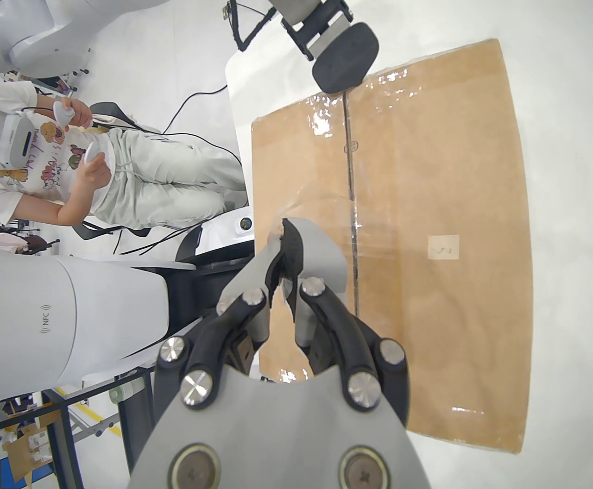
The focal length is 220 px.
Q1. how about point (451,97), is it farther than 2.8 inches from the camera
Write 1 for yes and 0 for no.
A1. 1

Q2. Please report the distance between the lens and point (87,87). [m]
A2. 2.635 meters

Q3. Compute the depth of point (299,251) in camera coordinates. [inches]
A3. 4.0 inches

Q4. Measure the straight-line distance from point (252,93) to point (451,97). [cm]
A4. 42.4 centimeters

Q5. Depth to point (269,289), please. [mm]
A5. 92 millimeters

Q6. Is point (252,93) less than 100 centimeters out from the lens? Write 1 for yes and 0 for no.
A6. 1

